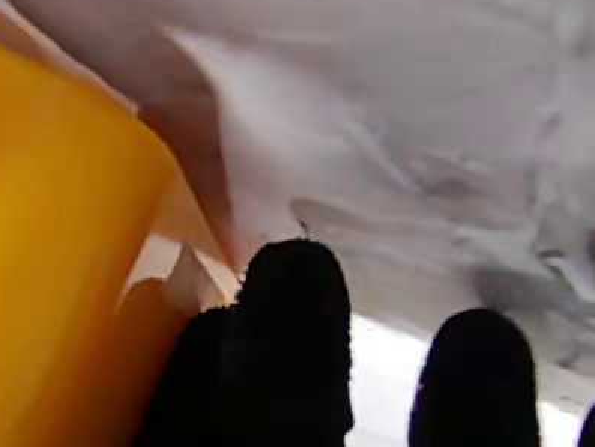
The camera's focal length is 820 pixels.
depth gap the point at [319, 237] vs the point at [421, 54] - 5.3 cm
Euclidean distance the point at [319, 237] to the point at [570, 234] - 4.8 cm
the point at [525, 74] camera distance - 8.1 cm
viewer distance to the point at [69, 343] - 9.2 cm
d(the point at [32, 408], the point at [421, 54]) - 5.5 cm
